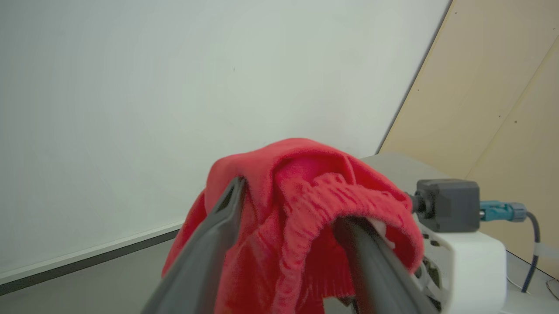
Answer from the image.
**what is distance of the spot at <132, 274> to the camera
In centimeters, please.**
62.6 cm

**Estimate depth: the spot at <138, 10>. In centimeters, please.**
40.8 cm

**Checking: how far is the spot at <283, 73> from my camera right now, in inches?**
28.8 in

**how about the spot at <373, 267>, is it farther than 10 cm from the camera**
no

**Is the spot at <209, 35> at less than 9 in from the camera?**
no

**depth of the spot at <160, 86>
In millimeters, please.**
504 mm

